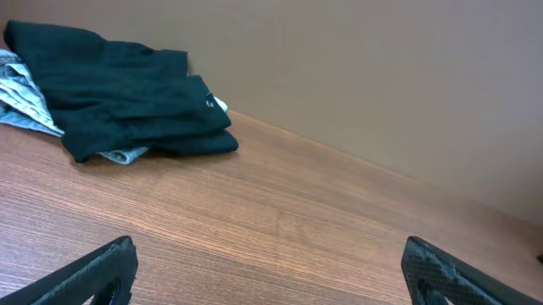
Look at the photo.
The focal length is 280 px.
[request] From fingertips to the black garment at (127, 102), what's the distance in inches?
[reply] 12.2
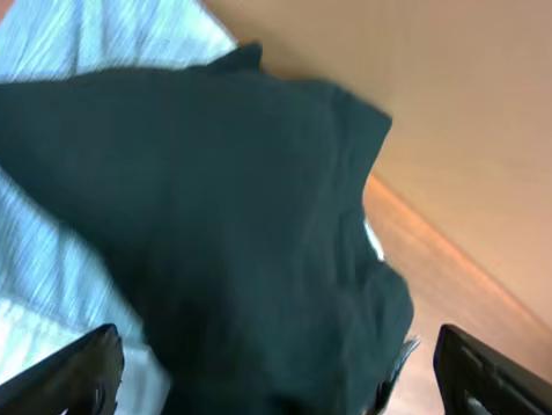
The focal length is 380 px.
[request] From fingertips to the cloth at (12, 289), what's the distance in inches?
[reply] 6.5
